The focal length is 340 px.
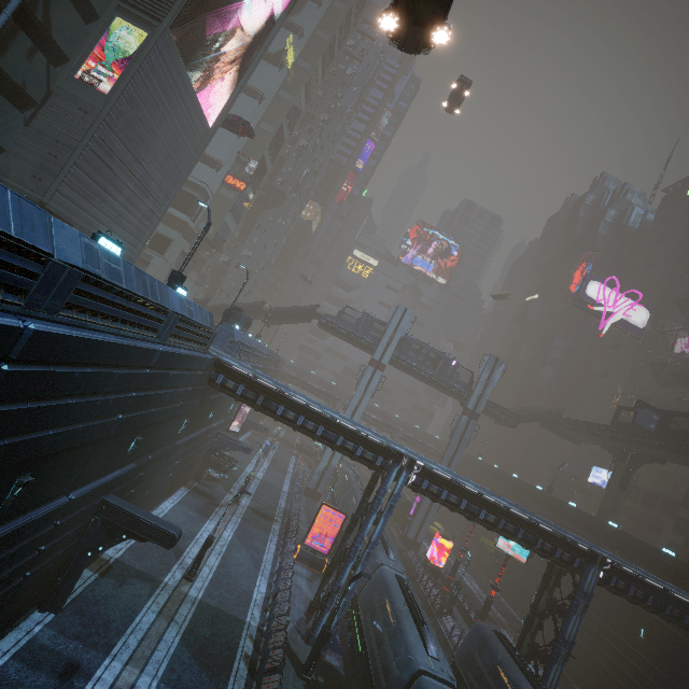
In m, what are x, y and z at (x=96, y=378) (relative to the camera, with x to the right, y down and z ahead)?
(-7.17, 0.98, 9.96)

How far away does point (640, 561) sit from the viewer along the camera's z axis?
31.5 metres

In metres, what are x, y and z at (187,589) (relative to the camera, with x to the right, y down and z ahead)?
(-8.67, 13.56, 19.08)

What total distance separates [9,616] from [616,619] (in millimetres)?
43191

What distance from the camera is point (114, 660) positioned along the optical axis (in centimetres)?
1374

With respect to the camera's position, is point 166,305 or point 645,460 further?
point 645,460

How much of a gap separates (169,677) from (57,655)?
430cm

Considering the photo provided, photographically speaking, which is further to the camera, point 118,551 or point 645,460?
point 645,460

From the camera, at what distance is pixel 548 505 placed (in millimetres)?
44375

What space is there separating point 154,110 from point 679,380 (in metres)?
72.8

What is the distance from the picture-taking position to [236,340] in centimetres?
2603

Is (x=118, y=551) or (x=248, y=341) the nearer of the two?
(x=118, y=551)

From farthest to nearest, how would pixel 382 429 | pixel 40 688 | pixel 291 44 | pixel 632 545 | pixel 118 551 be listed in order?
pixel 382 429
pixel 291 44
pixel 632 545
pixel 118 551
pixel 40 688

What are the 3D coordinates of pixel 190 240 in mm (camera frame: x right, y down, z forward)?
(-22772, -15314, 50781)

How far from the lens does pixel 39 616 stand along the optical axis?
1392cm

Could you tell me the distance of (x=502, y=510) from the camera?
21.0 m

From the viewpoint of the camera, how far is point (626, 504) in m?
50.1

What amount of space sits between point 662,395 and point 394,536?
4650cm

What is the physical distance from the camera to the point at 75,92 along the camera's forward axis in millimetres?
18609

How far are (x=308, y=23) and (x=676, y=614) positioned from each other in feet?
250

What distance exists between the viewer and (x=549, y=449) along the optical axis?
74.1m

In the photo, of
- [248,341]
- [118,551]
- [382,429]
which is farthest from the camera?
[382,429]

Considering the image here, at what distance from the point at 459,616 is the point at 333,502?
661 inches
